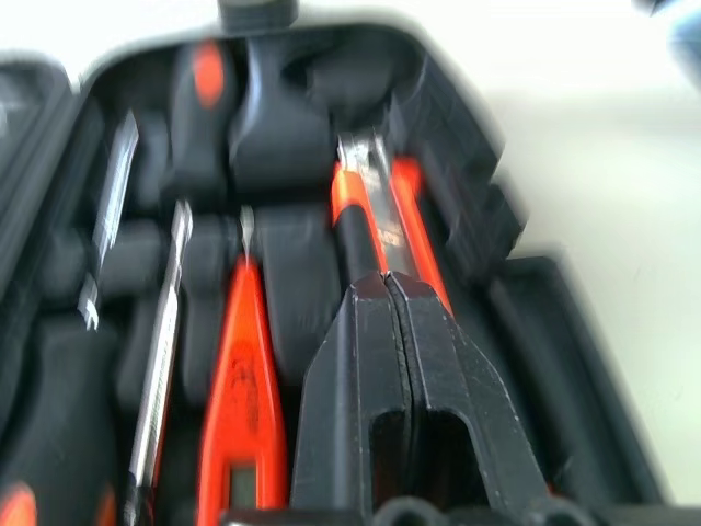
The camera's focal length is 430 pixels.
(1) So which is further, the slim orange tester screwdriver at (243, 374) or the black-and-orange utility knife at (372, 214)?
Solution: The black-and-orange utility knife.
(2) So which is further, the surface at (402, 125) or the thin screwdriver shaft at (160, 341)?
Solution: The surface at (402, 125).
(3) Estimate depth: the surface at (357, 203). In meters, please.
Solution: 0.12 meters.
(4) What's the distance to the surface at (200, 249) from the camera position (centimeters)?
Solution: 12 centimeters.
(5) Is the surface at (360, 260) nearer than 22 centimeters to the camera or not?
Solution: Yes.
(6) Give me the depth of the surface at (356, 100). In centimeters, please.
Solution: 16 centimeters.
